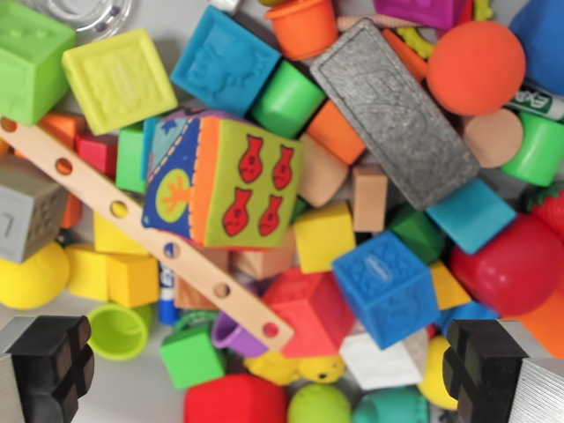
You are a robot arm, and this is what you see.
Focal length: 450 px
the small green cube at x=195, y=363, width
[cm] Best guess: 4.8 cm.
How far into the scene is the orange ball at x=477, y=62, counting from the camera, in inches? It's about 10.8 in away.
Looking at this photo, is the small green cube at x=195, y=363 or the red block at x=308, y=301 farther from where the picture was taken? The small green cube is further away.
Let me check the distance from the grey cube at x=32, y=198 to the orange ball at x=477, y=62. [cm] 30.2 cm or so.
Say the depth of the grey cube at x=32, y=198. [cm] The camera is 30.4 cm from the grey cube at x=32, y=198.
